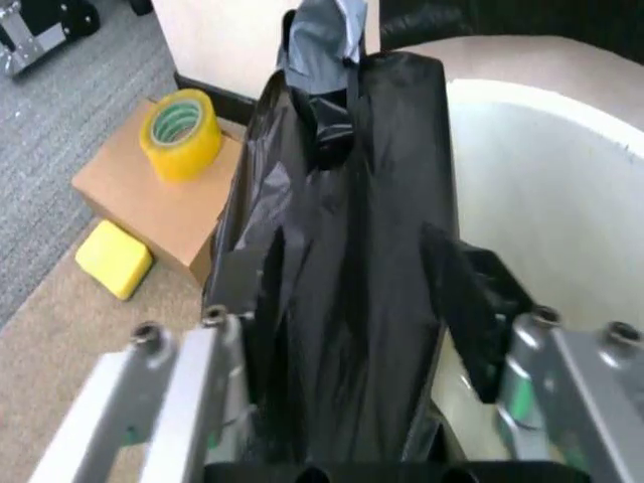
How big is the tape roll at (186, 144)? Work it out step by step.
Physical span ~ 12.8 cm
Edges: (163, 98), (200, 172)
Apparent span = sqrt((200 - 163)**2 + (172 - 98)**2) = 83 px
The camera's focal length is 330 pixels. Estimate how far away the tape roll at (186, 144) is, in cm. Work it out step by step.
Distance from the camera = focal length * physical span / apparent span = 330 * 12.8 / 83 = 50.9 cm
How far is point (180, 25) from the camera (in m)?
0.593
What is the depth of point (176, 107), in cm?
54.0
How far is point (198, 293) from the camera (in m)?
0.479
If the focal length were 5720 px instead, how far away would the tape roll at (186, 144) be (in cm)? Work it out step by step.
Distance from the camera = focal length * physical span / apparent span = 5720 * 12.8 / 83 = 882.1 cm
